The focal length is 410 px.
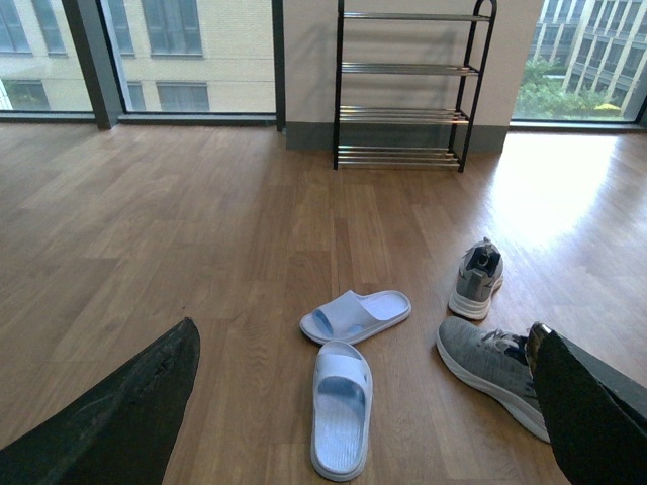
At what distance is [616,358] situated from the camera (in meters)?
0.750

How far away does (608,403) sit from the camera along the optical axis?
7.3 centimetres

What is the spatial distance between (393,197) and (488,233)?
0.322 metres

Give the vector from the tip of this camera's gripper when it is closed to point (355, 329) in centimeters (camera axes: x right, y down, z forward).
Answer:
(5.2, 13.7, 67.1)

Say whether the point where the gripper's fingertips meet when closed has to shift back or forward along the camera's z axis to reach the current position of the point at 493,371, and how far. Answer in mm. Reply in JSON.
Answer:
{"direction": "forward", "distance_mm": 569}

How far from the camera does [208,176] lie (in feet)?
4.728

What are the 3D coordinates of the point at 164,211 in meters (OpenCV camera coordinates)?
(-0.480, -0.107, 1.216)

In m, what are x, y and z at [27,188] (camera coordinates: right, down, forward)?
(-0.988, -0.196, 1.336)

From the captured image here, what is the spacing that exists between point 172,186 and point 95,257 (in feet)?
1.418

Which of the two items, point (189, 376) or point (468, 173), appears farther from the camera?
point (468, 173)

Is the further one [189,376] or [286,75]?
[286,75]

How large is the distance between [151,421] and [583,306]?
100.9 centimetres

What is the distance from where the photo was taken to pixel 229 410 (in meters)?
0.653

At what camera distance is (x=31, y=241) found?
3.491 ft

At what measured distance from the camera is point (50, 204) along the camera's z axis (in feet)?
4.071

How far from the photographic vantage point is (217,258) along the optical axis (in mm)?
1013

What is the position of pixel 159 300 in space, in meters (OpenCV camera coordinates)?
(-0.357, 0.116, 0.875)

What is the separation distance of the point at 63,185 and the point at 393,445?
4.421 feet

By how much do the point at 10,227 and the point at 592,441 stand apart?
140.2 cm

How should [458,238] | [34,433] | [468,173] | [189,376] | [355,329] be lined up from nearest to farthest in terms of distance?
[34,433] < [189,376] < [355,329] < [458,238] < [468,173]

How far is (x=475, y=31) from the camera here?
1.460 m

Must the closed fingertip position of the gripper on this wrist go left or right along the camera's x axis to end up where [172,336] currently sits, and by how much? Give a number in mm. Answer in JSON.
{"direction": "left", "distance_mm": 42}

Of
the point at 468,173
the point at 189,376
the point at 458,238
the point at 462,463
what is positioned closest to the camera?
the point at 189,376

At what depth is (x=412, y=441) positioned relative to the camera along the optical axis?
61.7 centimetres

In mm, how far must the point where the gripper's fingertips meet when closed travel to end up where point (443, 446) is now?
609

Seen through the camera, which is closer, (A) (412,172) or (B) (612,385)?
(B) (612,385)

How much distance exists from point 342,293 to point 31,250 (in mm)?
811
